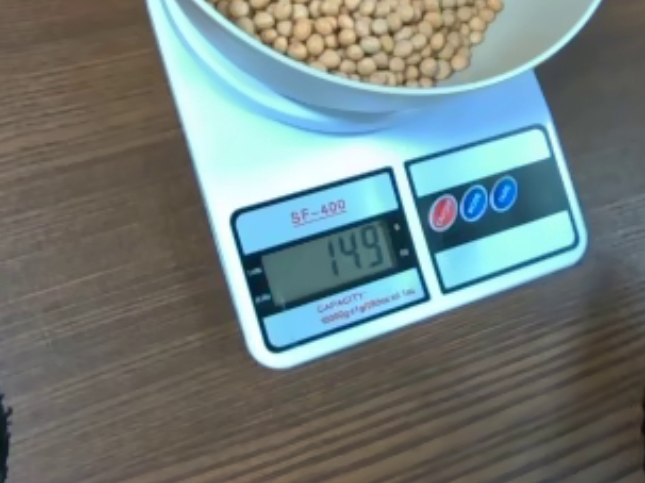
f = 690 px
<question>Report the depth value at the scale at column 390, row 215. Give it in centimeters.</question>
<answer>The depth is 27 cm.</answer>
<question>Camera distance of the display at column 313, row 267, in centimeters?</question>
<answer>Around 26 cm.</answer>
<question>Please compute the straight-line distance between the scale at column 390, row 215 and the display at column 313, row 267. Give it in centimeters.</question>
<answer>Best guess: 4 cm.</answer>
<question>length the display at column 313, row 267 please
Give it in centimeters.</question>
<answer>Best guess, 5 cm.</answer>
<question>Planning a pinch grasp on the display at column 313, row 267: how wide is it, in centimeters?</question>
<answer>Around 2 cm, I'd say.</answer>
